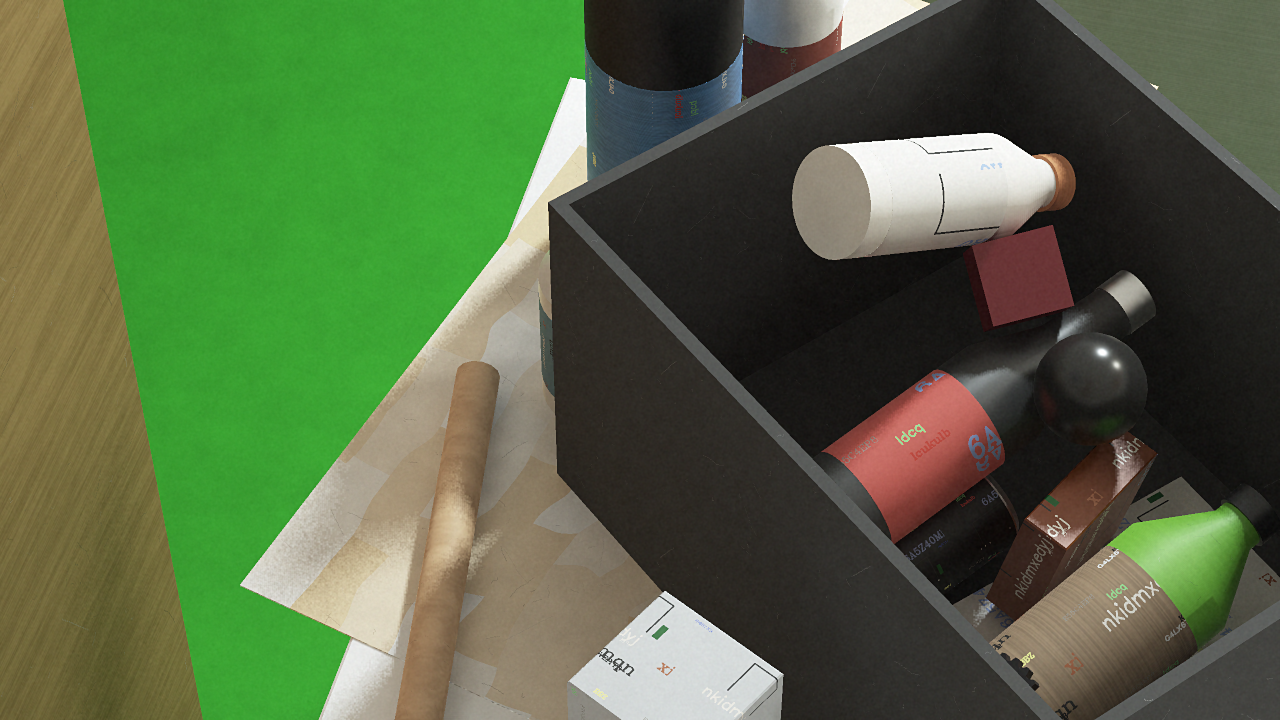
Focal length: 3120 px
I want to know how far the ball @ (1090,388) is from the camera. 1.6 m
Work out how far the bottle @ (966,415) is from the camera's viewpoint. 1.6 m
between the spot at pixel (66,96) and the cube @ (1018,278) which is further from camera the spot at pixel (66,96)
